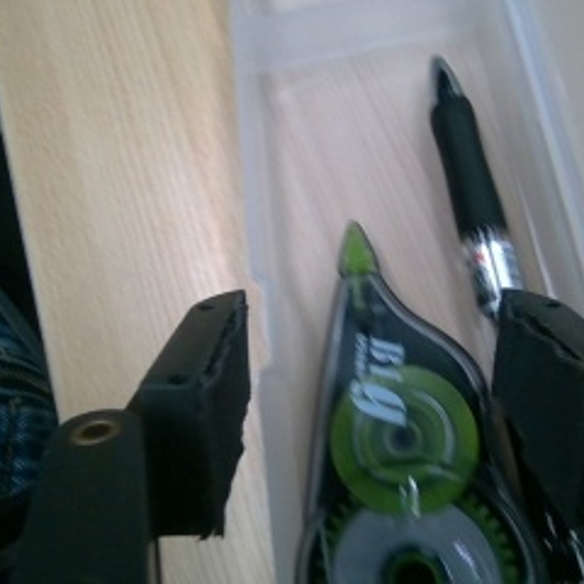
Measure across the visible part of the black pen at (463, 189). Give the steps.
Actual span ≈ 1.1 cm
Opposite edges: (447, 194), (492, 182)
Span in the image = sqrt((492 - 447)^2 + (194 - 182)^2) = 47 px
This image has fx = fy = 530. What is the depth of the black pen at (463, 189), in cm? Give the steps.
Distance from the camera = focal length * actual span / span in the image = 530 * 1.1 / 47 = 12.4 cm
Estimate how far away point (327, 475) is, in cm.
9.9
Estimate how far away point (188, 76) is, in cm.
16.6
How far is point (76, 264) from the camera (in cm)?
15.1
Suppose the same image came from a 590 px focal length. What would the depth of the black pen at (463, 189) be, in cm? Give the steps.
Distance from the camera = focal length * actual span / span in the image = 590 * 1.1 / 47 = 13.8 cm
